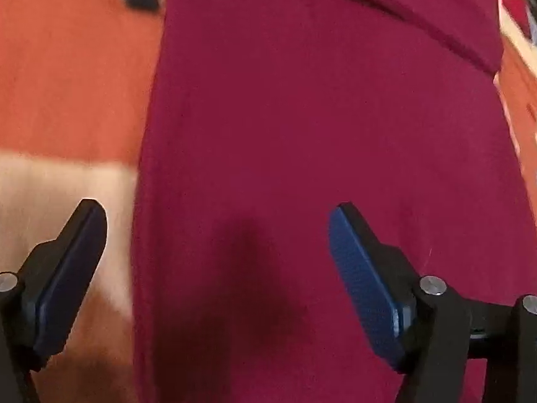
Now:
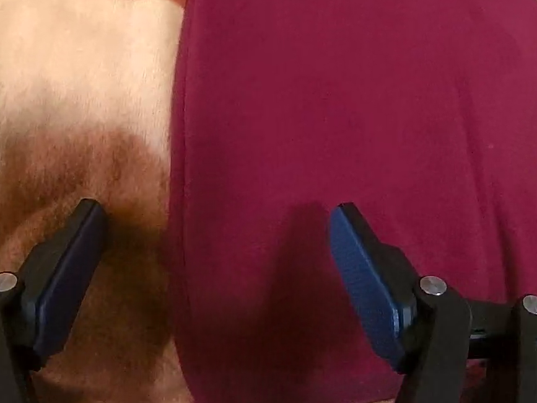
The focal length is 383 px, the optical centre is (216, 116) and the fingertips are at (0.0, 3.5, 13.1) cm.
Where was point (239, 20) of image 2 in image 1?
[190, 166]
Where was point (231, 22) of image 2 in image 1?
[183, 168]
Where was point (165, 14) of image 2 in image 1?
[121, 178]
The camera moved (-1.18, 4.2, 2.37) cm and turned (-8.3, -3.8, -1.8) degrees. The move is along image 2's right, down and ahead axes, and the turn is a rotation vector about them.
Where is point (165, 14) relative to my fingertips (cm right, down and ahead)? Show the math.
Same point in image 1: (121, 178)
Lens distortion: small
Without the rotation = (121, 178) rotated by (8.3, 3.8, 1.8) degrees = (148, 119)
Parallax in y = 119 - 14 = 105 px
Pixels from centre = 119 - 116 = 3 px
Depth = (focal length * move down - pixels from centre * move ahead) / parallax = (383 * 4.2 - 3 * 2.37) / 105 = (1608.6 - 7.11) / 105 = 1601.49 / 105 = 15.3 cm
Right of the camera = (x - centre x) * depth / focal length = (165 - 216) * 15.3 / 383 = -2.0 cm
Down from the camera = (y - centre y) * depth / focal length = (14 - 116) * 15.3 / 383 = -4.1 cm
From the fingertips = (right, down, depth) - fingertips = (-2.0, -4.1, 15.3) - (0.0, 3.5, 13.1) = (-2.0, -7.6, 2.2) cm
Is that point where the fingertips would close? no
